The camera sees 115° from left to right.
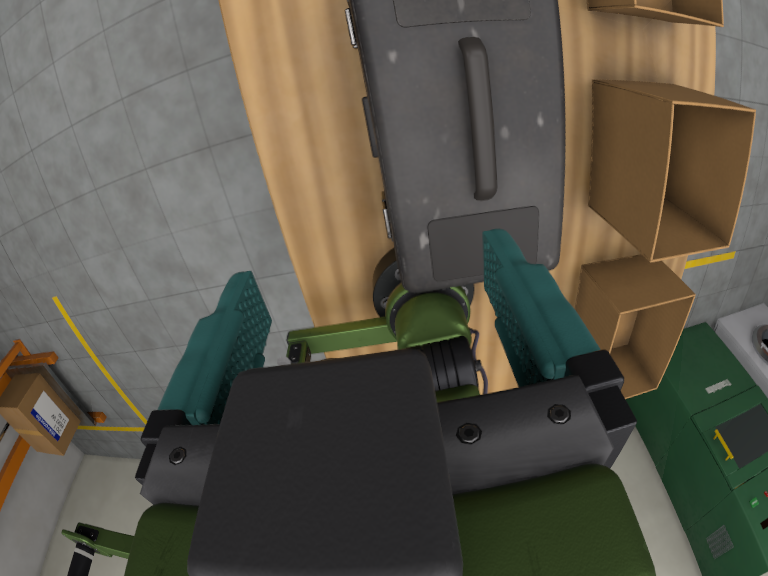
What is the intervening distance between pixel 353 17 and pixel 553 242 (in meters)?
0.329

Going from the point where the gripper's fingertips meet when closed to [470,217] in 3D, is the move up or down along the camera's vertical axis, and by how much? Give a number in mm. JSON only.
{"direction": "up", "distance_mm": 72}

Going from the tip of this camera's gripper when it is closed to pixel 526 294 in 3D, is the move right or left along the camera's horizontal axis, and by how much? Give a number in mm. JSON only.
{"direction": "right", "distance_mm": 49}

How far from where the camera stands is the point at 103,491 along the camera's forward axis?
2.226m

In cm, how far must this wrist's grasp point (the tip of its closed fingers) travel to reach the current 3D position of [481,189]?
25.0

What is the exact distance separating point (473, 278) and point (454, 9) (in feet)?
0.975

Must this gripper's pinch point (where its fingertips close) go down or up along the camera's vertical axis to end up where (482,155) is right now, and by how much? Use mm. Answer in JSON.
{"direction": "up", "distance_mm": 123}

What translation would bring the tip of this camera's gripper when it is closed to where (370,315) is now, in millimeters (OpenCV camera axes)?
(-19, 55, 543)

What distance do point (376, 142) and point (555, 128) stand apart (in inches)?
7.41

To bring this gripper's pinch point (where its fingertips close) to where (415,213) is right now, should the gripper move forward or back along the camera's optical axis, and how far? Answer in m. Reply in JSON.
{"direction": "forward", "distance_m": 0.239}

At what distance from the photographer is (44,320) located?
165.9 centimetres

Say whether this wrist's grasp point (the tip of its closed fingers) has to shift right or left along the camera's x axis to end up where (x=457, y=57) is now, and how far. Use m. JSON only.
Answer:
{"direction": "right", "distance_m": 0.074}

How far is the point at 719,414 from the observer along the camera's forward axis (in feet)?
4.556

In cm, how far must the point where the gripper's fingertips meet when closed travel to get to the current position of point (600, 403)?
10.4

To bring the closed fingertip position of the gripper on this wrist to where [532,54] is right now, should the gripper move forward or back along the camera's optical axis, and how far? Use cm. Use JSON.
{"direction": "forward", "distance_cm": 14.5}

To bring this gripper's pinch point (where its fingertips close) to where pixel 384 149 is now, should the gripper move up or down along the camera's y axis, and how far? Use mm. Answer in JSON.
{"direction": "up", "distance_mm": 132}

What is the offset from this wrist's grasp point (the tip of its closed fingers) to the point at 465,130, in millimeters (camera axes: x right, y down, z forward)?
(86, -150, 190)

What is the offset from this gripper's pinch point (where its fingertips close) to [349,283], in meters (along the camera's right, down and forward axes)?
(-0.054, -0.004, 0.501)

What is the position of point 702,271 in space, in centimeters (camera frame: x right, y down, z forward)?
(184.3, -9.5, 167.8)

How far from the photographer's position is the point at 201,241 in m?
1.463
